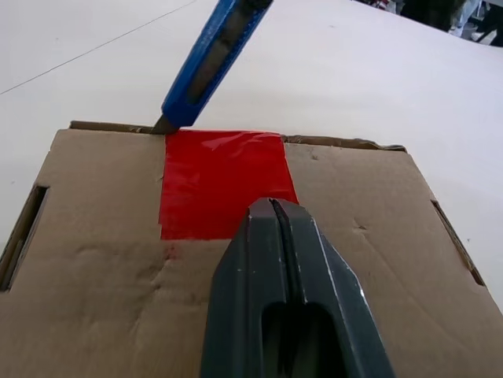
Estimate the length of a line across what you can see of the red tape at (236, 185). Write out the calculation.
Physical size ≈ 4.6 cm
Edges: (162, 185), (292, 185)
Size in the image = 292 - 162 = 130 px
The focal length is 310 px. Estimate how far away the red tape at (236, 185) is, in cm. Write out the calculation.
Distance = focal length * physical size / size in the image = 310 * 4.6 / 130 = 11.0 cm
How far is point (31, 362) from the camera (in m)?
0.07
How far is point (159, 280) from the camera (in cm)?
8.4
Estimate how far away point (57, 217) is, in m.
0.09
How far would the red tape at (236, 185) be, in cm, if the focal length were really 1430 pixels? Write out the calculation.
Distance = focal length * physical size / size in the image = 1430 * 4.6 / 130 = 50.6 cm
